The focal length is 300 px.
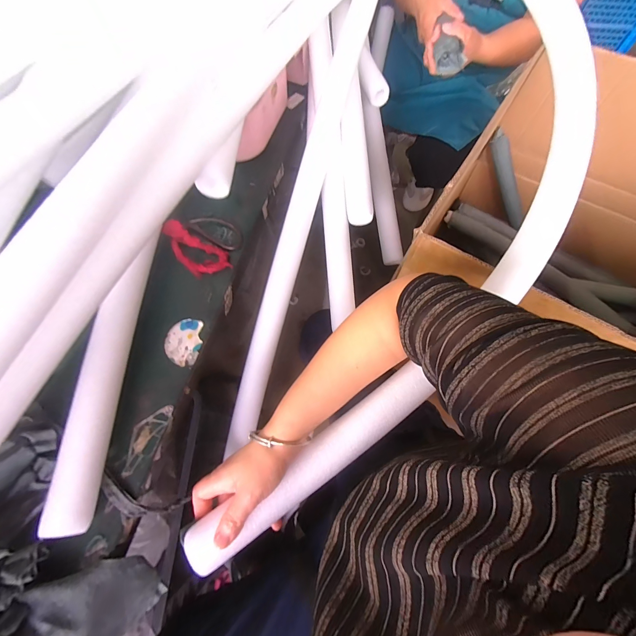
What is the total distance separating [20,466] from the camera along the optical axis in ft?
1.114

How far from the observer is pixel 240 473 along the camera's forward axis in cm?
29.4

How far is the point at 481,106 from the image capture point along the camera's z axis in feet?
2.397

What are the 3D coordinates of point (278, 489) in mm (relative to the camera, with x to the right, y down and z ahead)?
(-41, 178, 304)

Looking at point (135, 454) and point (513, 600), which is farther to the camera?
point (135, 454)

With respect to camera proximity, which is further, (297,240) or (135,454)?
(297,240)

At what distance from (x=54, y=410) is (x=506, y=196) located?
3.501ft

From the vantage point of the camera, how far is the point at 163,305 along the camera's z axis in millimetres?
436

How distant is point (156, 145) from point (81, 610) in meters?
0.476

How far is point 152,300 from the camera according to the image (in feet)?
1.425

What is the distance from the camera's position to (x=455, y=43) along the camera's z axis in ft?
1.665

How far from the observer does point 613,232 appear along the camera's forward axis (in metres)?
0.785

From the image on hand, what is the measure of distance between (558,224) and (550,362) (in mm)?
285

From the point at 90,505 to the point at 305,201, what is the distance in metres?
0.497

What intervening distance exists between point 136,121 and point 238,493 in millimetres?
374

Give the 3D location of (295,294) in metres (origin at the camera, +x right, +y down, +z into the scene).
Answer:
(-0.093, -0.094, 1.206)

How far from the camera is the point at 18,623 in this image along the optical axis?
0.298 meters

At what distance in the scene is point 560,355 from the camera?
0.523 ft

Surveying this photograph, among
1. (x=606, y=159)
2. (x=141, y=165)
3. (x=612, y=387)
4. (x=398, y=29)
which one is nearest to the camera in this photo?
(x=612, y=387)

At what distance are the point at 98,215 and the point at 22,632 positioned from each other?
418 mm

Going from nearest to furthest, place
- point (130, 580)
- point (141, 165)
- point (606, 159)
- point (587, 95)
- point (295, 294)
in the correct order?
point (141, 165), point (130, 580), point (587, 95), point (606, 159), point (295, 294)

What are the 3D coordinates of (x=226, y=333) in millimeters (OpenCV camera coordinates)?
(-292, 52, 945)

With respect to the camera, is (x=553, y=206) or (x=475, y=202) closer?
(x=553, y=206)
